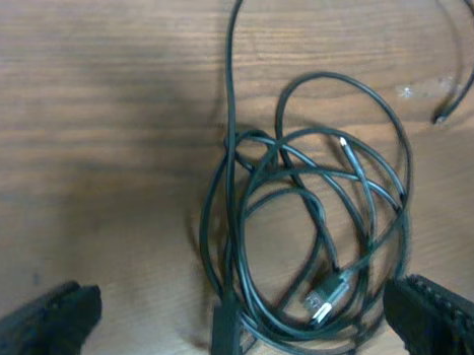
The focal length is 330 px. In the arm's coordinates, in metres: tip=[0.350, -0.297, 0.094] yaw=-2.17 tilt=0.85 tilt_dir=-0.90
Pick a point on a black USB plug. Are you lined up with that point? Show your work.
Black USB plug: pixel (226, 329)
Going straight down, the gripper lands at: (182, 299)
Offset right in the picture ≈ 0.020 m
Offset up in the picture ≈ -0.014 m
Picture right, in the arm's axes = (cos(yaw), sin(yaw)) = (cos(-2.17), sin(-2.17)) = (-0.564, -0.826)
Picture up, in the arm's axes = (-sin(yaw), cos(yaw)) = (0.826, -0.564)
Move = offset right × picture right + offset up × picture up = 0.020 × (-0.564, -0.826) + (-0.014) × (0.826, -0.564) = (-0.023, -0.009) m
Goal = tip + move = (0.350, -0.297) + (-0.023, -0.009) = (0.327, -0.306) m
Distance to move = √((-0.023)² + (-0.009)²) = 0.025 m
Lined up (within 0.02 m)? 0.025 ≥ 0.02, so no
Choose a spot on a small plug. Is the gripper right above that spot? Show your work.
Small plug: pixel (324, 297)
Going straight down, the gripper lands at: (182, 299)
Offset right in the picture ≈ 0.085 m
Offset up in the picture ≈ 0.001 m
Picture right, in the arm's axes = (cos(yaw), sin(yaw)) = (cos(-2.17), sin(-2.17)) = (-0.564, -0.826)
Picture up, in the arm's axes = (-sin(yaw), cos(yaw)) = (0.826, -0.564)
Move = offset right × picture right + offset up × picture up = 0.085 × (-0.564, -0.826) + 0.001 × (0.826, -0.564) = (-0.047, -0.071) m
Goal = tip + move = (0.350, -0.297) + (-0.047, -0.071) = (0.303, -0.368) m
Distance to move = √((-0.047)² + (-0.071)²) = 0.085 m
Lined up (within 0.02 m)? 0.085 ≥ 0.02, so no
